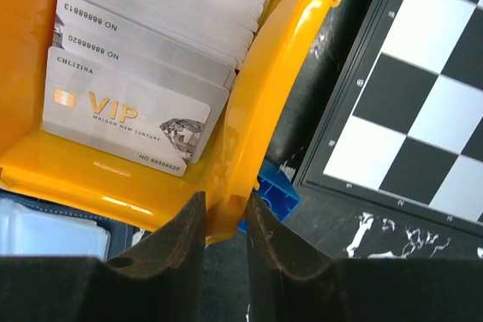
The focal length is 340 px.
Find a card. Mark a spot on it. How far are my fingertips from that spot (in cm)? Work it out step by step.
Where the fingertips would meet: at (226, 200), depth ~ 14.9 cm
Card: at (128, 117), depth ~ 18.1 cm
Ahead = object depth - fingertip depth = 18.1 - 14.9 = 3.2 cm
Right of the fingertips ~ -5.4 cm
Down from the fingertips ~ -4.0 cm
Distance = sqrt(ahead**2 + right**2 + down**2) = sqrt(3.2**2 + (-5.4)**2 + (-4.0)**2) = 7.4 cm
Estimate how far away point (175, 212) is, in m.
0.177
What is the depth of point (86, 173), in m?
0.173
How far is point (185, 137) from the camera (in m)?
0.187
